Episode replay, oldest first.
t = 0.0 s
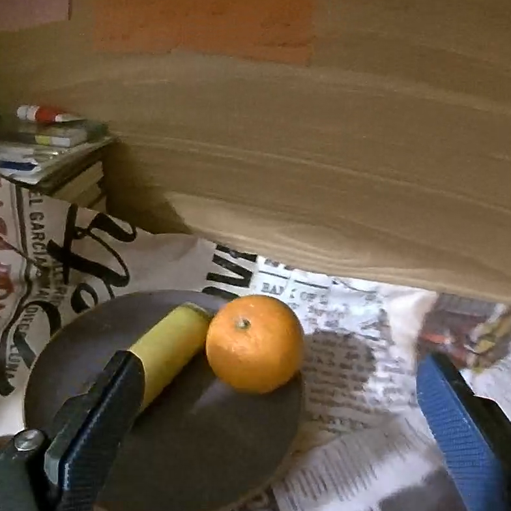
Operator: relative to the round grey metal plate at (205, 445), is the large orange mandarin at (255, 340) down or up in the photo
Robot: up
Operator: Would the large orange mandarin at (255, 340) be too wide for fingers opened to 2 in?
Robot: Yes.
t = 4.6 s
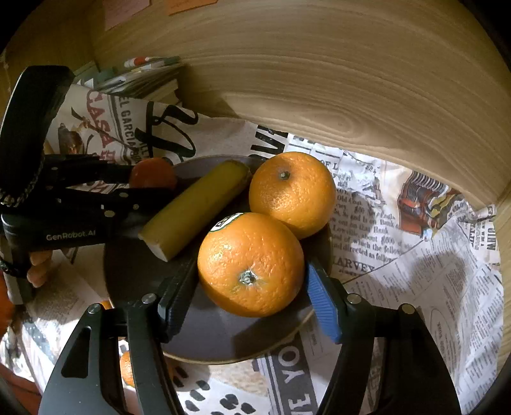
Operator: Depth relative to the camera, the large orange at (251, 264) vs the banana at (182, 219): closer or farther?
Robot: closer
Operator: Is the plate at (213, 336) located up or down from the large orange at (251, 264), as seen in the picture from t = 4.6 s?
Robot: down
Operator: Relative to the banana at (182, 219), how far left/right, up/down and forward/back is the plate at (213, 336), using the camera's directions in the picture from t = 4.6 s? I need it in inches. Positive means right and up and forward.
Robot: [1.0, -3.0, -1.2]
